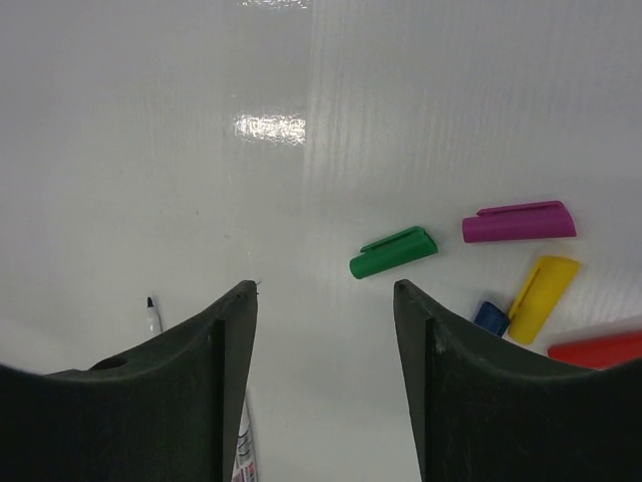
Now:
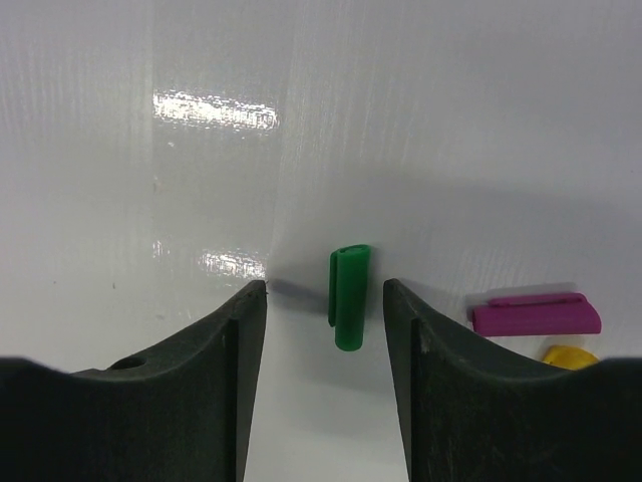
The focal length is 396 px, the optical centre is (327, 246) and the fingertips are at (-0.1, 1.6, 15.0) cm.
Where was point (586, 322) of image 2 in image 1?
[563, 226]
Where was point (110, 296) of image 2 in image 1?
[194, 222]
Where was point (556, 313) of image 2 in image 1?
[534, 218]
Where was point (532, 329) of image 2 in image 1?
[515, 235]
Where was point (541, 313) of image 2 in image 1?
[521, 219]
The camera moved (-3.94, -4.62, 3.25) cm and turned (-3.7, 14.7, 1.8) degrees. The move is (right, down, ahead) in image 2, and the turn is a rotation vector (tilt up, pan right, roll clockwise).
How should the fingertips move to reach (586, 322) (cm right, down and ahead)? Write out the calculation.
Same point in image 1: (563, 226)
Lens distortion: small
With the camera's turn undone = (563, 226) rotated by (3.7, -14.7, -1.8) degrees = (441, 198)
Parallax in x = 441 - 586 = -145 px
Pixels from centre = 441 - 327 = 114 px
Depth = (focal length × move right - pixels from centre × move ahead) / parallax = (396 × (-3.94) - 114 × 3.25) / (-145) = (-1560.24 - 370.5) / (-145) = -1930.74 / (-145) = 13.3 cm
Right of the camera = (x - centre x) × depth / focal length = (586 - 327) × 13.3 / 396 = 8.7 cm
Down from the camera = (y - centre y) × depth / focal length = (322 - 246) × 13.3 / 396 = 2.6 cm
Offset = (right, down, depth) - fingertips = (8.7, 2.6, 13.3) - (-0.1, 1.6, 15.0) = (8.8, 1.0, -1.7) cm
If I closed now, would that point be between the fingertips? no
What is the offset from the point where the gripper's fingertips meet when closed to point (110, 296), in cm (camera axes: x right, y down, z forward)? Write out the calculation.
Same point in image 1: (194, 222)
Lens distortion: small
With the camera's turn undone = (194, 222) rotated by (3.7, -14.7, -1.8) degrees = (65, 198)
Parallax in y = 198 - 296 = -98 px
Pixels from centre = 198 - 246 = -48 px
Depth = (focal length × move down - pixels from centre × move ahead) / parallax = (396 × (-4.62) - (-48) × 3.25) / (-98) = (-1829.52 - (-156)) / (-98) = -1673.52 / (-98) = 17.1 cm
Right of the camera = (x - centre x) × depth / focal length = (110 - 327) × 17.1 / 396 = -9.4 cm
Down from the camera = (y - centre y) × depth / focal length = (296 - 246) × 17.1 / 396 = 2.2 cm
Offset = (right, down, depth) - fingertips = (-9.4, 2.2, 17.1) - (-0.1, 1.6, 15.0) = (-9.3, 0.6, 2.1) cm
If I closed now, would that point be between the fingertips? no
